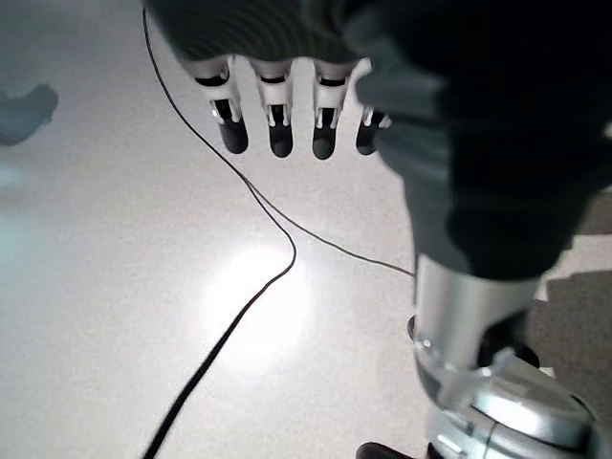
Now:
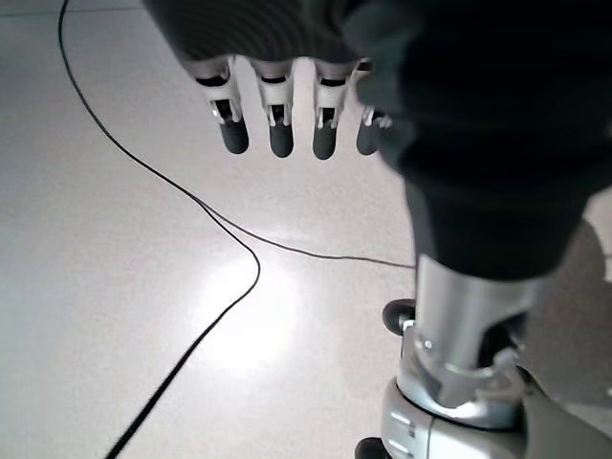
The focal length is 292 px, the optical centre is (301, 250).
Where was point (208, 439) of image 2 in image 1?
[215, 408]
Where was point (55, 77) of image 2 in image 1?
[137, 45]
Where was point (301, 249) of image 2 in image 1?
[336, 244]
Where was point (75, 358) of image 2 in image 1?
[108, 305]
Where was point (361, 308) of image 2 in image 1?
[387, 313]
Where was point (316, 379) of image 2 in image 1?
[329, 373]
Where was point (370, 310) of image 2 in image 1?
[396, 318]
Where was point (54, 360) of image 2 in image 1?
[88, 304]
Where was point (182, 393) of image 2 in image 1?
[198, 359]
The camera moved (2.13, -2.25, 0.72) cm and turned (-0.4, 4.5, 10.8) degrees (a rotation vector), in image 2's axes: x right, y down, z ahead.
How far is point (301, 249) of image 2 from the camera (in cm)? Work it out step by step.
Same point in image 1: (336, 244)
Lens distortion: small
With the camera's turn undone = (336, 244) rotated by (0.4, -4.5, -10.8) degrees = (311, 238)
Parallax in y = 238 - 249 = -11 px
Pixels from centre = 238 - 250 = -12 px
Depth = (focal length * move down - pixels from centre * move ahead) / parallax = (292 * (-2.25) - (-12) * 0.72) / (-11) = (-657 - (-8.64)) / (-11) = -648.36 / (-11) = 58.9 cm
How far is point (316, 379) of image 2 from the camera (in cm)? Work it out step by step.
Same point in image 1: (329, 373)
Lens distortion: small
With the camera's turn undone = (329, 373) rotated by (0.4, -4.5, -10.8) degrees = (328, 365)
Parallax in y = 365 - 379 = -14 px
Pixels from centre = 365 - 250 = 115 px
Depth = (focal length * move down - pixels from centre * move ahead) / parallax = (292 * (-2.25) - 115 * 0.72) / (-14) = (-657 - 82.8) / (-14) = -739.8 / (-14) = 52.8 cm
